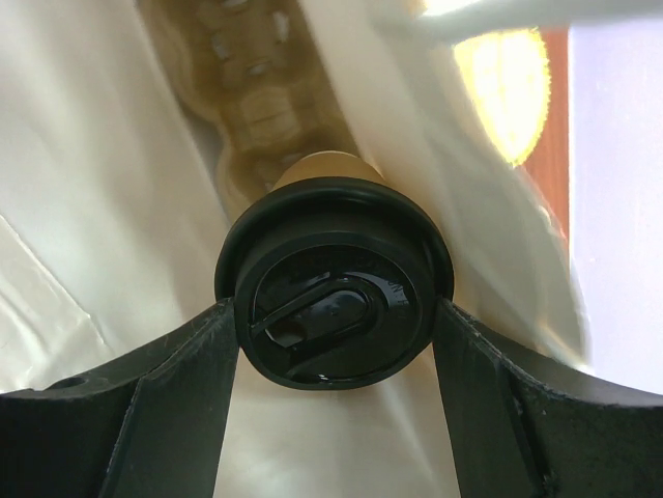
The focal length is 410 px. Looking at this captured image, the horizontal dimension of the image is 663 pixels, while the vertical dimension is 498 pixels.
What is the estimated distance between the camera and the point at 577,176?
0.58m

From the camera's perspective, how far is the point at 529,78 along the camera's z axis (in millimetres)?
473

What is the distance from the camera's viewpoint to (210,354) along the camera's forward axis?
0.11m

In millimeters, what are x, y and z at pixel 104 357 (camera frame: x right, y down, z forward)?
(-177, 77, 304)

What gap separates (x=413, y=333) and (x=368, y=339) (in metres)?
0.02

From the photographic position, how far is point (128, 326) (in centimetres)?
31.0

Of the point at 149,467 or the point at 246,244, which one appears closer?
the point at 149,467

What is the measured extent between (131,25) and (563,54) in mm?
509

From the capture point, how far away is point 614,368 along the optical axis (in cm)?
63.8

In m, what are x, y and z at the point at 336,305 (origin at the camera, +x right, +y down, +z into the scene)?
(-0.001, 0.017, 0.140)

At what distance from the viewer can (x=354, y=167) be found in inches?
7.39

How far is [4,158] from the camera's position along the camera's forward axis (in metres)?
0.25

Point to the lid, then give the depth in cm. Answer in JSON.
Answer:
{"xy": [334, 296], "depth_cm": 13.8}

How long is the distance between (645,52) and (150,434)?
2.013 feet

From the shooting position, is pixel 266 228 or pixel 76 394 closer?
pixel 76 394

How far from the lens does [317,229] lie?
0.411 feet

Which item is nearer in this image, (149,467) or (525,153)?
(149,467)

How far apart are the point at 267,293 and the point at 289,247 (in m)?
0.02
